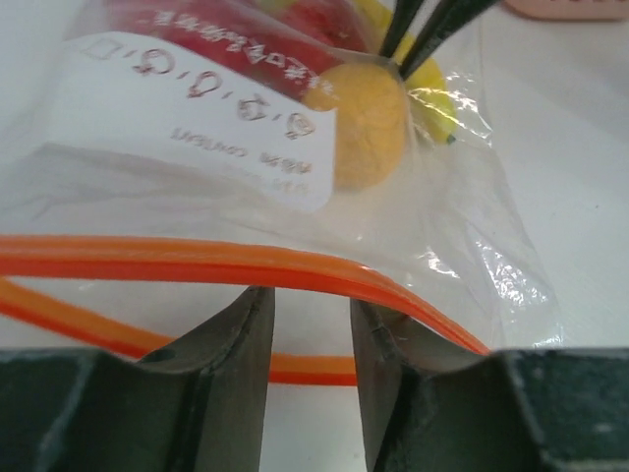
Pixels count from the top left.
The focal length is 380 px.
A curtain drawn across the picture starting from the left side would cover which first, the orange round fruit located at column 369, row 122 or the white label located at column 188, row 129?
The white label.

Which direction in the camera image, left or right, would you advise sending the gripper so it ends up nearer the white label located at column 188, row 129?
Left.

